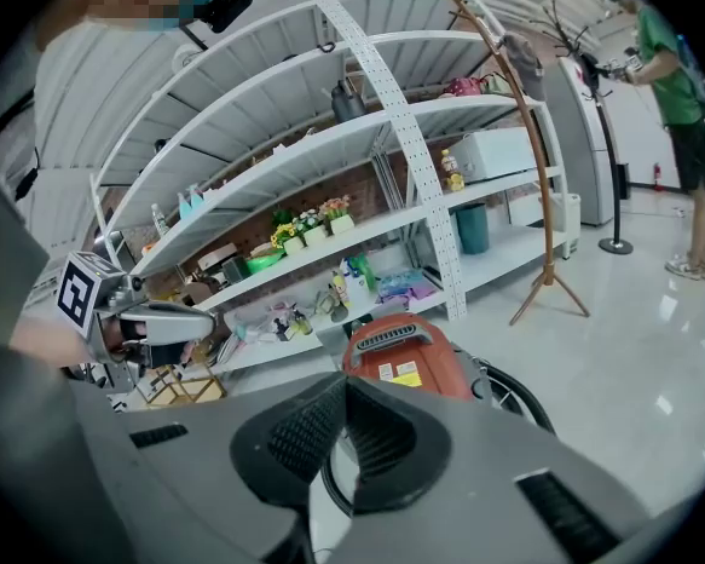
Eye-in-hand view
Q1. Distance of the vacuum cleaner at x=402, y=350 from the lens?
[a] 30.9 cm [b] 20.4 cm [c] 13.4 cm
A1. [a]

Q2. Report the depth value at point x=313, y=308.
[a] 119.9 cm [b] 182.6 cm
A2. [a]

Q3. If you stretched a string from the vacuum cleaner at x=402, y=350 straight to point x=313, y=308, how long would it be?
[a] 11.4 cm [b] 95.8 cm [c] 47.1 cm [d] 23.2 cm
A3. [b]

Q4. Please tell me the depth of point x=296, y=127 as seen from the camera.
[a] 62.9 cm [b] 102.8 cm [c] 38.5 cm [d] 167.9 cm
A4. [b]

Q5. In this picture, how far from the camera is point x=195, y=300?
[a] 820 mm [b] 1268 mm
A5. [a]

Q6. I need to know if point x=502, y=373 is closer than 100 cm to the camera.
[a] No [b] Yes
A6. [b]

